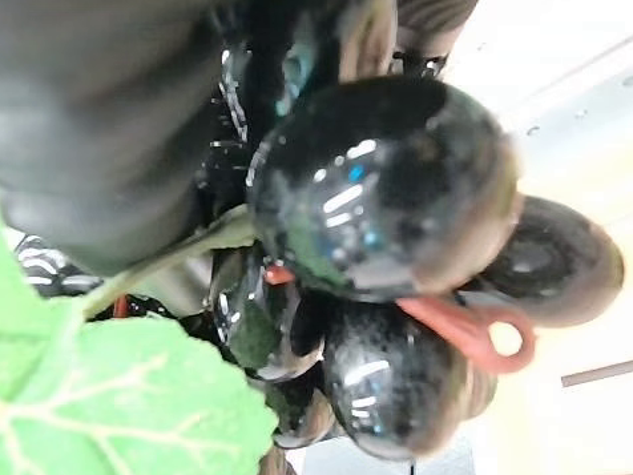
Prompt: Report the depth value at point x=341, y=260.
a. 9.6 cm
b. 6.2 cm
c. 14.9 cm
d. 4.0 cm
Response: b

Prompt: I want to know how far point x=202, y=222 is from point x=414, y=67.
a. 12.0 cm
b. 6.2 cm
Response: b

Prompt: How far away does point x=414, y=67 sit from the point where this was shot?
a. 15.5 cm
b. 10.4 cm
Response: b

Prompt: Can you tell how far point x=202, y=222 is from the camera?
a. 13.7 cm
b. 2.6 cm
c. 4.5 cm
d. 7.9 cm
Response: d

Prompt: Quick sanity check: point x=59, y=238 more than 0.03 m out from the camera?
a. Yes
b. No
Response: a

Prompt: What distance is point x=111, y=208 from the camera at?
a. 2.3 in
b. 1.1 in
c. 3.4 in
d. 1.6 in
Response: a

